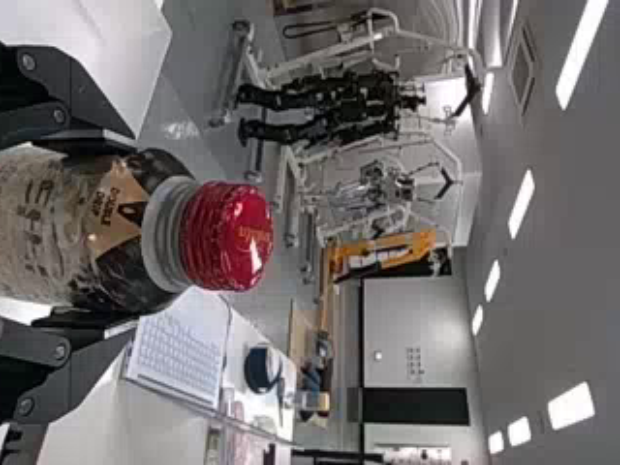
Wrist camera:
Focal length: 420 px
Question: Is it the case that point (309,212) lies farther from the camera than point (386,252)?
Answer: No

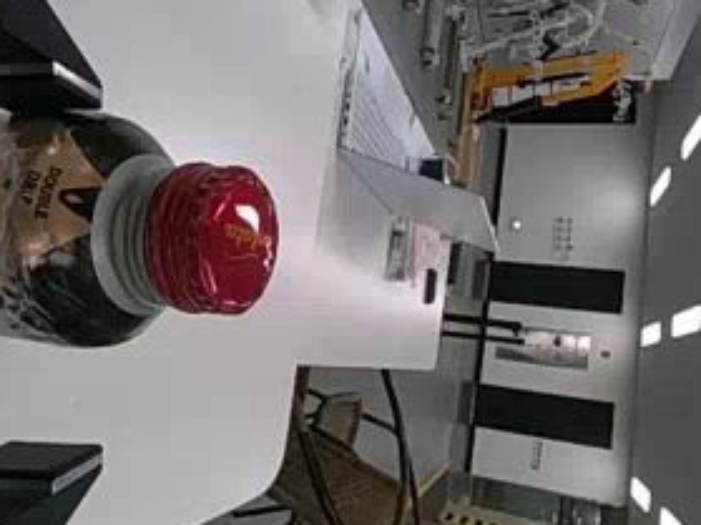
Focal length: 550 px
Question: Is it the case that point (538,23) lies farther from the camera than point (297,460)?
Answer: Yes

